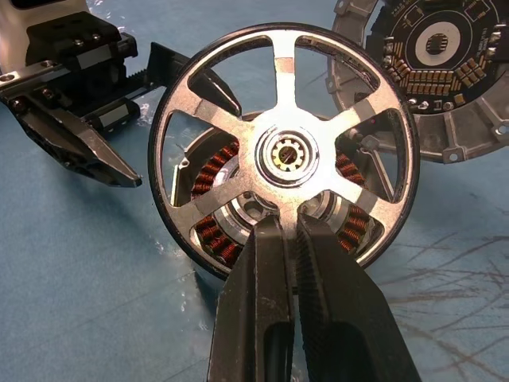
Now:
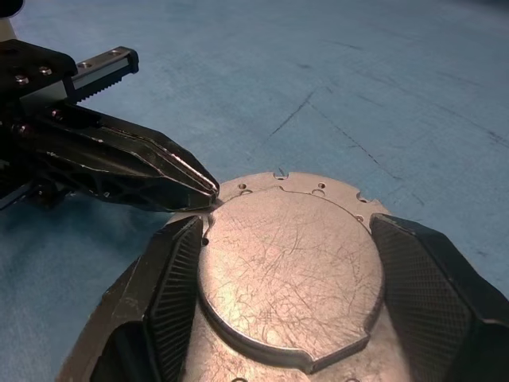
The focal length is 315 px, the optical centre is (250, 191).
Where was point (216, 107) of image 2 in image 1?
[264, 59]
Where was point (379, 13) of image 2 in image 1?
out of view
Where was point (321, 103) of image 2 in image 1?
hidden
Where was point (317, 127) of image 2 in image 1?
hidden
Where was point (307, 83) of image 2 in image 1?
hidden
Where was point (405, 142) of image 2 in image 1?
hidden
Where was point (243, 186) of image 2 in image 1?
hidden
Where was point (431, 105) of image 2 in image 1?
hidden
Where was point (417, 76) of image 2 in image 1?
hidden
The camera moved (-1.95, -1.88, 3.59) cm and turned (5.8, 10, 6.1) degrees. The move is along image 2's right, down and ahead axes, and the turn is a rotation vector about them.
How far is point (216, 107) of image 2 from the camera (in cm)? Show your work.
Match in image 1: (264, 59)
Lens distortion: small
Without the rotation = (264, 59) rotated by (-5.8, -10, -6.1) degrees = (197, 96)
Shift in x = 197 − 216 = -19 px
Pixels from centre = 197 − 250 = -53 px
Depth = (focal length × move right − pixels from centre × move ahead) ÷ shift = (315 × (-1.95) − (-53) × 3.59) ÷ (-19) = (-614.25 − (-190.27)) ÷ (-19) = -423.98 ÷ (-19) = 22.3 cm
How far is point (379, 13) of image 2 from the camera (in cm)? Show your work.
Match in image 1: out of view, so can't triangulate
Estimated depth ≈ 35.5 cm
